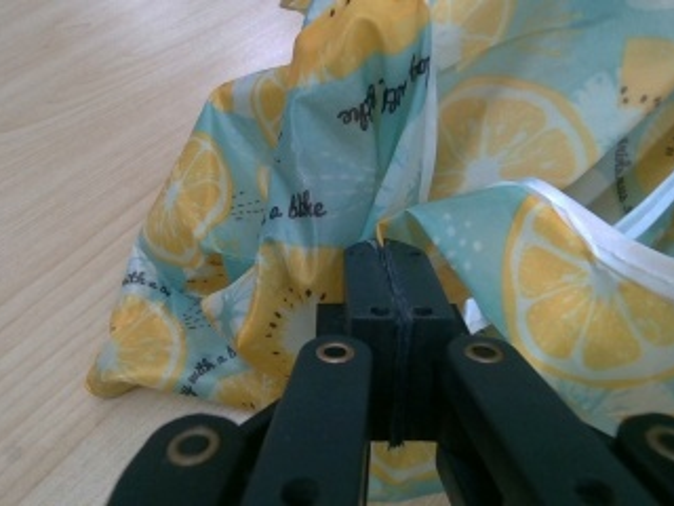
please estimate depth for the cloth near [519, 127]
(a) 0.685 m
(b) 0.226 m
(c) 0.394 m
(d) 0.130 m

d

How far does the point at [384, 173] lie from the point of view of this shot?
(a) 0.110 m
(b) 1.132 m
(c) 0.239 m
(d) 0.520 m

a

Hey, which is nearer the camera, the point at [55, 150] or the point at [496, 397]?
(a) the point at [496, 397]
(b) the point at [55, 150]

a

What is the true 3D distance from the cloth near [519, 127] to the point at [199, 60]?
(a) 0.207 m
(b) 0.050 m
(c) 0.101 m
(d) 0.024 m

a

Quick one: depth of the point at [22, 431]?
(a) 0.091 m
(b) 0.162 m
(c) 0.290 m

b

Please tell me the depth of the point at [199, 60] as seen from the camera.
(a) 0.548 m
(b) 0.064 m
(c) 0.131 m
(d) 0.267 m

d

